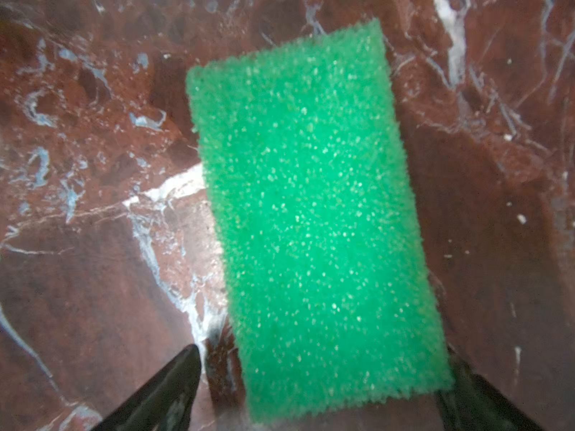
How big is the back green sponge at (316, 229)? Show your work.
Actual size ~ 14.2 cm
Edge pixels: (279, 47), (352, 405)
Size in pixels = sqrt((352 - 279)**2 + (405 - 47)**2) = 365 px
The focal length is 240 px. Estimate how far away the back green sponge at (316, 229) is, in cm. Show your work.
Distance = focal length * actual size / size in pixels = 240 * 14.2 / 365 = 9.3 cm
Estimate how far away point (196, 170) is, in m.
0.104
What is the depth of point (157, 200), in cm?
10.4
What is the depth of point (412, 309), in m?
0.097
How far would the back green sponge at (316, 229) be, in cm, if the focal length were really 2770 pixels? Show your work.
Distance = focal length * actual size / size in pixels = 2770 * 14.2 / 365 = 107.8 cm
